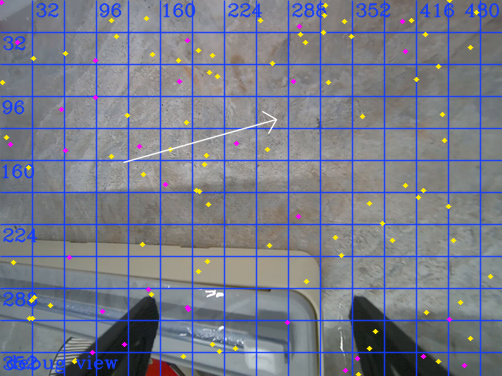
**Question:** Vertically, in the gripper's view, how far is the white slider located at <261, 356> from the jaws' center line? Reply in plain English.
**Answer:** That's 25mm down, gripper frame.

